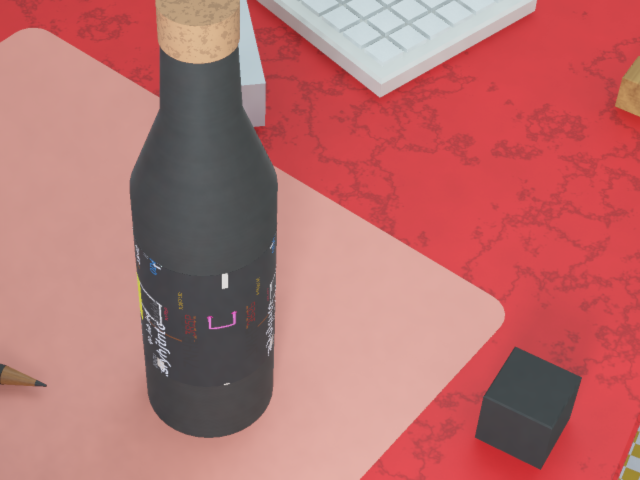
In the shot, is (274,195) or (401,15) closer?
(274,195)

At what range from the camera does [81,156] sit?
76.9 centimetres

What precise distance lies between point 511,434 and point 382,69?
0.846ft

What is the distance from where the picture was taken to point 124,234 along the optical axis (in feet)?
2.40

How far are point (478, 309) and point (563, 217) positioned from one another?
0.274 ft

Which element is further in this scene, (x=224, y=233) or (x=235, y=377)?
(x=235, y=377)

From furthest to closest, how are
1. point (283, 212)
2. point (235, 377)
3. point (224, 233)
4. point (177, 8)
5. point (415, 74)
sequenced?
point (415, 74), point (283, 212), point (235, 377), point (224, 233), point (177, 8)

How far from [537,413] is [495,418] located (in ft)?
0.07

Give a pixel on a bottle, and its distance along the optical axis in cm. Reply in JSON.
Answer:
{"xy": [205, 231], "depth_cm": 54.5}

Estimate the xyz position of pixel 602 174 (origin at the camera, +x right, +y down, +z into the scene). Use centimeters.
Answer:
(15.7, -3.6, 77.5)

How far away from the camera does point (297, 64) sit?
0.83 metres

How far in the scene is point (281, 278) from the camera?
0.71 m

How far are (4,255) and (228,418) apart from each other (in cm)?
16.2

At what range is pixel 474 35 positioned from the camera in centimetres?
83.7

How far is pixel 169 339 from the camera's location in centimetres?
59.9

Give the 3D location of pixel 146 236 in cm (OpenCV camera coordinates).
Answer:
(-6.9, -0.1, 55.9)

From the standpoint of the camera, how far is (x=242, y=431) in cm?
65.1

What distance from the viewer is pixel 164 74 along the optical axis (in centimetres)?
51.2
